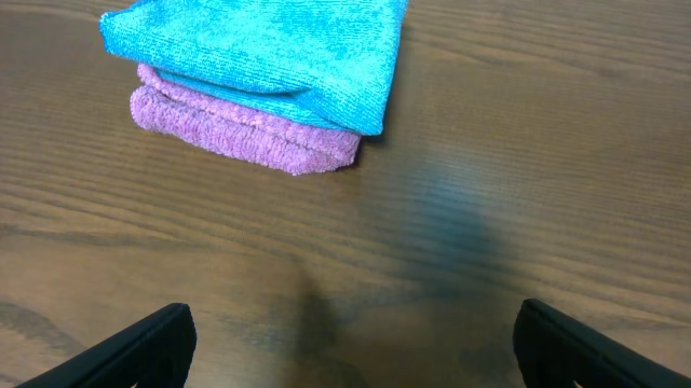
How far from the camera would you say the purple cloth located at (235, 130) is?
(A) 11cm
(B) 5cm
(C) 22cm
(C) 22cm
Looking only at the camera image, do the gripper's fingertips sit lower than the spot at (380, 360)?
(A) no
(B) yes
(A) no
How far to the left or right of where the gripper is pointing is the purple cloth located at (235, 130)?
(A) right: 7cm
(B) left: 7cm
(B) left: 7cm
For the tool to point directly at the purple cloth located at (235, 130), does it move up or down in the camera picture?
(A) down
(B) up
(B) up
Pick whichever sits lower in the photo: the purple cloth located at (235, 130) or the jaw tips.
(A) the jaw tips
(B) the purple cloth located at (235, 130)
(A) the jaw tips
